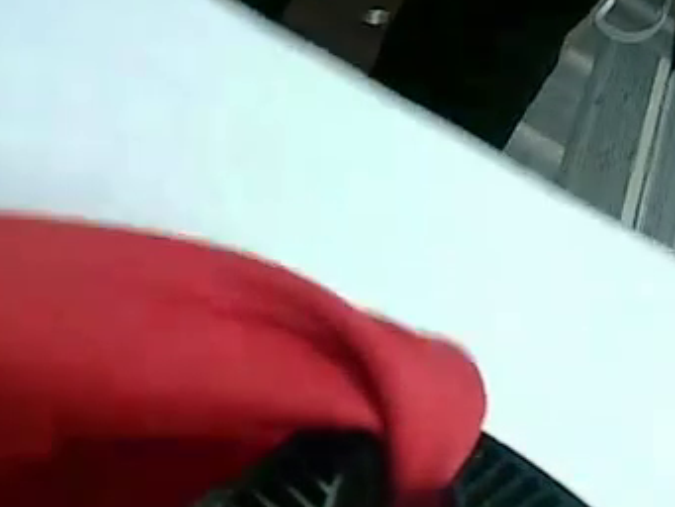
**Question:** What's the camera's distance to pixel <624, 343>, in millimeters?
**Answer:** 229 mm

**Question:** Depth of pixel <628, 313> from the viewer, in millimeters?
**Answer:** 234 mm

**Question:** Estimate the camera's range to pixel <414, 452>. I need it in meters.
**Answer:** 0.122 m

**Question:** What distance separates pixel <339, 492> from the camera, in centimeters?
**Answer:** 11.2 cm

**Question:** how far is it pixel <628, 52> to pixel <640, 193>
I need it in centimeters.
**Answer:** 27.7 cm

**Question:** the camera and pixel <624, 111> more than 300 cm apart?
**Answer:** nope

